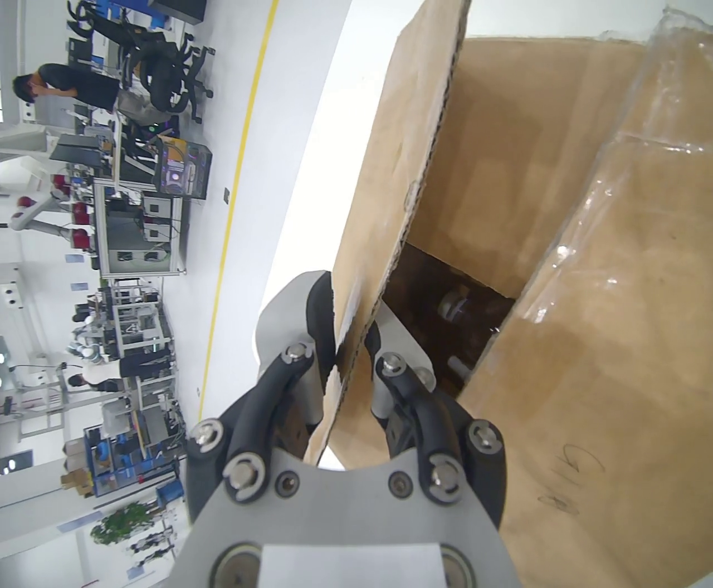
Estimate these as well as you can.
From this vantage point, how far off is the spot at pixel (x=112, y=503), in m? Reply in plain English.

The spot at pixel (x=112, y=503) sits 4.119 m from the camera.

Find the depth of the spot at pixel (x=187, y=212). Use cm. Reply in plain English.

The spot at pixel (x=187, y=212) sits 315.0 cm from the camera.

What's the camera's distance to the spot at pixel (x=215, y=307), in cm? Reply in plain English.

Relative to the camera, the spot at pixel (x=215, y=307) sits at a depth of 272.3 cm.

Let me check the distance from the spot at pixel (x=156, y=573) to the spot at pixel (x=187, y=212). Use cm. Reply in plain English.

The distance of the spot at pixel (x=156, y=573) from the spot at pixel (x=187, y=212) is about 679.5 cm.

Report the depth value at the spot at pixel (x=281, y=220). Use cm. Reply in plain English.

Looking through the camera, the spot at pixel (x=281, y=220) is about 167.5 cm away.

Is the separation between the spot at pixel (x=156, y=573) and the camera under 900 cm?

Yep.

